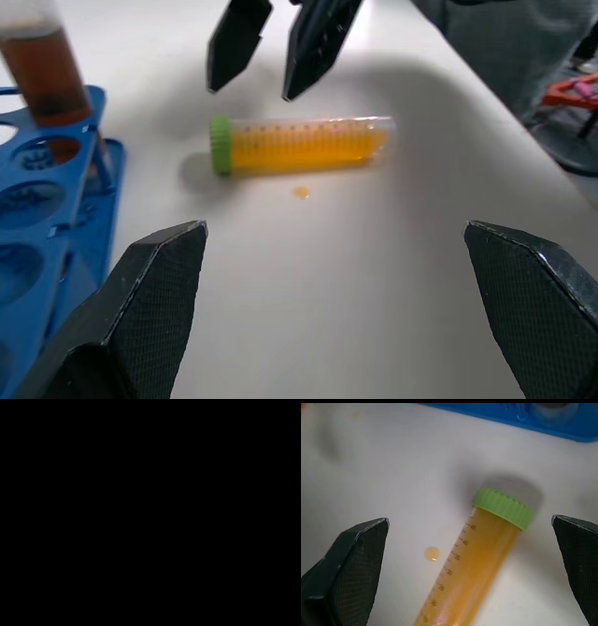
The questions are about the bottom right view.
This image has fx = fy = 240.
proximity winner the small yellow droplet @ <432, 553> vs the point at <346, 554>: the point at <346, 554>
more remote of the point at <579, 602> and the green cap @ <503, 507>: the green cap @ <503, 507>
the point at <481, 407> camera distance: 17.6 cm
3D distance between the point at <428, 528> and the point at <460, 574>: 5.1 cm
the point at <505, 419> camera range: 16.7 cm
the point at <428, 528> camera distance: 17.8 cm
